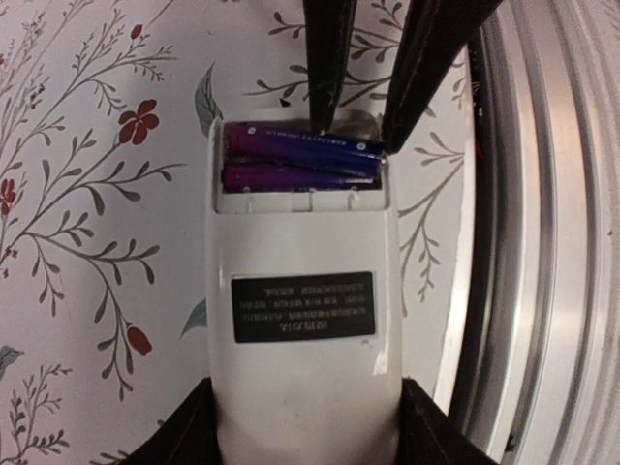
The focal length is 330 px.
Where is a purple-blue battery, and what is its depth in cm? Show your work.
Position in the image: (350, 157)
Endpoints: (229, 139), (381, 161)
Apparent size = √((381 − 229)² + (161 − 139)²) = 154 px
Real size ≈ 4.4 cm
Distance from the camera = focal length × real size ÷ apparent size = 330 × 4.4 ÷ 154 = 9.4 cm
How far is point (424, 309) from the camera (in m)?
0.10
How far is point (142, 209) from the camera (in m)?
0.10
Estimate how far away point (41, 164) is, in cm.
10.5
